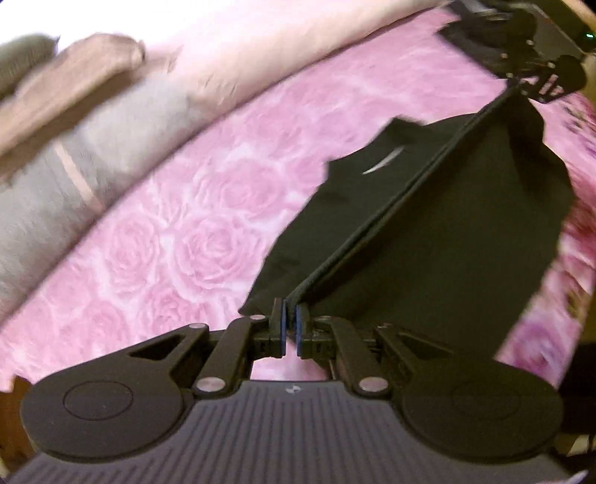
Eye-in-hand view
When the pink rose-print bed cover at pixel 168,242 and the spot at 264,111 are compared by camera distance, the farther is the spot at 264,111.
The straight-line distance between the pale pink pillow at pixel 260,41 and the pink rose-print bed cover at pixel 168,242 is 46.7 centimeters.
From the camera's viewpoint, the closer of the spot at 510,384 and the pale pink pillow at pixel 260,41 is the spot at 510,384.
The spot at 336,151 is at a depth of 46.1 centimeters.
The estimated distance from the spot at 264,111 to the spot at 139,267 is 37.9 centimeters.
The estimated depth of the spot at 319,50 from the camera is 56.8 centimeters.
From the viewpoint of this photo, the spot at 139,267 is 39.4 centimeters away.
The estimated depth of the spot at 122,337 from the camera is 34.5 centimeters.
